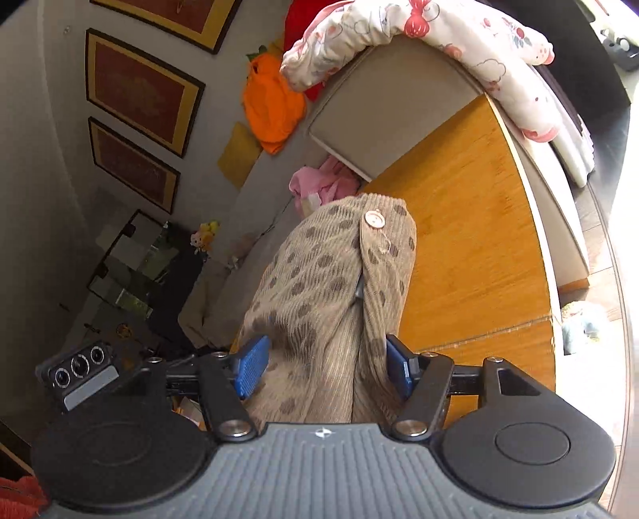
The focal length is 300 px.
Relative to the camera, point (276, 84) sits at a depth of 101.2 cm.
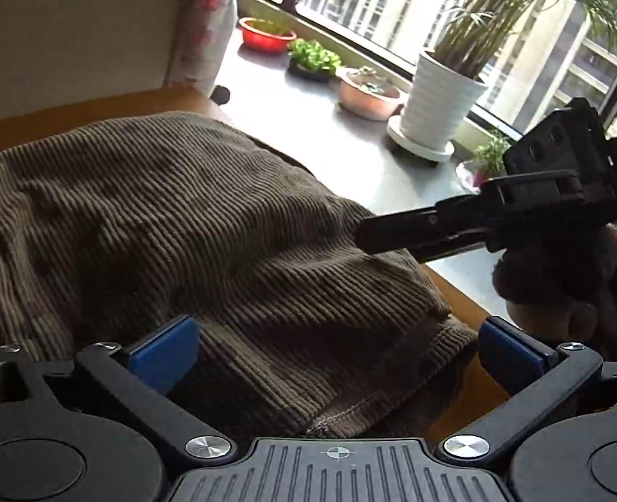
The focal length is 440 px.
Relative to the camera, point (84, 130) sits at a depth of 21.0 cm.
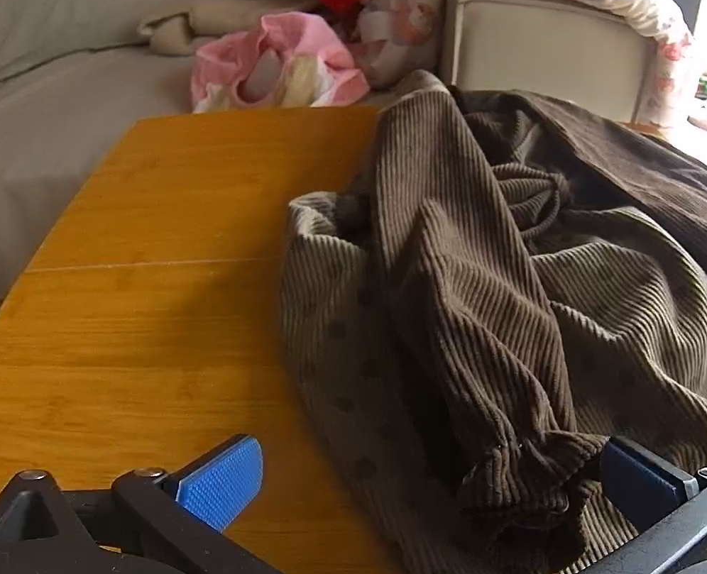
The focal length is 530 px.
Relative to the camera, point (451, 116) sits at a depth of 35.5 cm.
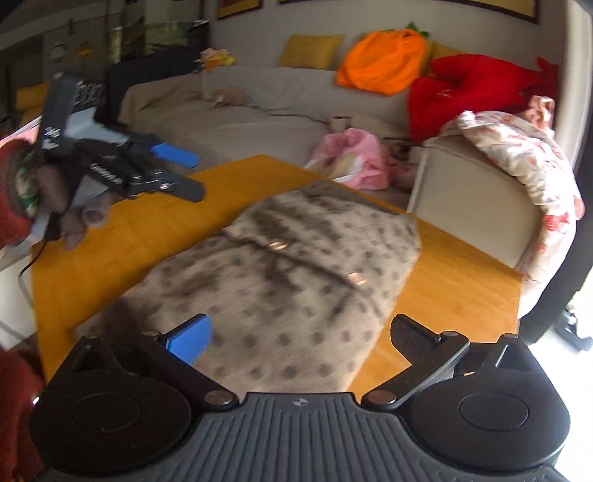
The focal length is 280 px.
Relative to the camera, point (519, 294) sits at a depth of 29.3 cm.
